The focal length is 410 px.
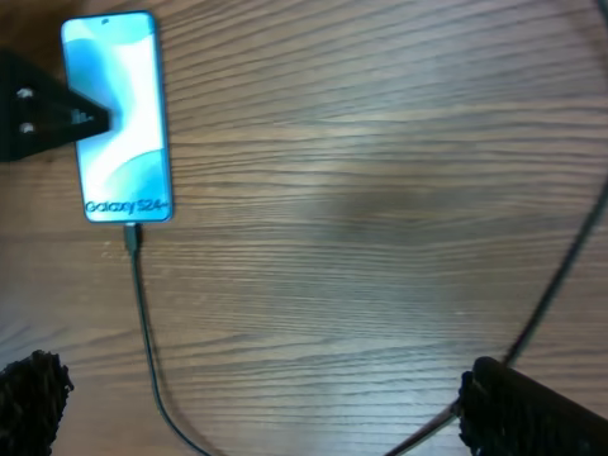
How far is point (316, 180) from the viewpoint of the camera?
0.296m

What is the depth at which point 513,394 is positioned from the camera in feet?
0.271

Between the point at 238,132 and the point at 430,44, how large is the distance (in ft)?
0.458

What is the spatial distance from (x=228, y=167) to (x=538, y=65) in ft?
0.691

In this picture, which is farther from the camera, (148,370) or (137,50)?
(148,370)

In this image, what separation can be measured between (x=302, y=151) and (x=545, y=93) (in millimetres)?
154

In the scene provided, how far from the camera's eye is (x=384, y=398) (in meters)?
0.321

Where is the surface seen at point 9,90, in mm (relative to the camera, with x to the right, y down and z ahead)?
(-180, -84, 234)

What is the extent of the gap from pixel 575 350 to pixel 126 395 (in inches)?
14.41

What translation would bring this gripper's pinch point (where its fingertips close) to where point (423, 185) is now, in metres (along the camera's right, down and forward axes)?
(0.088, -0.063, 0.189)

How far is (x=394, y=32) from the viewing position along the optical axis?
26.7cm

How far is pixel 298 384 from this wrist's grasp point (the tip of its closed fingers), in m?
0.256

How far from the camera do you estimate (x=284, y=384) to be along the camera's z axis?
0.336 m

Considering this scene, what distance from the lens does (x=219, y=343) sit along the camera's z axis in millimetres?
341

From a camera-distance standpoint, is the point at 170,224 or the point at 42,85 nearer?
the point at 42,85

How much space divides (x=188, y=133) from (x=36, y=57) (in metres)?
0.150

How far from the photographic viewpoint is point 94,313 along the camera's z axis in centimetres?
36.0

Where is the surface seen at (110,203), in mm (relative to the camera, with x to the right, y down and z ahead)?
(-158, -20, 324)

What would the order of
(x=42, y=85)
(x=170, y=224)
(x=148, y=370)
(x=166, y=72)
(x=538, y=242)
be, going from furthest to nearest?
(x=148, y=370), (x=170, y=224), (x=166, y=72), (x=538, y=242), (x=42, y=85)

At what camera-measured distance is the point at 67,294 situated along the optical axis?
36.2 cm

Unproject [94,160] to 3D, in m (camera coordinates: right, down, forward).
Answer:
(-0.169, -0.055, 0.318)

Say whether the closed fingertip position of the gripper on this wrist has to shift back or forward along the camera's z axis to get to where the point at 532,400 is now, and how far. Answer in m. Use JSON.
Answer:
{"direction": "back", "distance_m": 0.017}

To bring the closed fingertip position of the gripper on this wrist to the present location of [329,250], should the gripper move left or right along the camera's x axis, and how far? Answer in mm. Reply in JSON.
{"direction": "right", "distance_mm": 27}

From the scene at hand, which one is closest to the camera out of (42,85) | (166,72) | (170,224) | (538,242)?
(42,85)

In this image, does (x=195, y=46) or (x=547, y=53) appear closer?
(x=547, y=53)

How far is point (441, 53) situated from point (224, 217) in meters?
0.186

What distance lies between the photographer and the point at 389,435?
327 mm
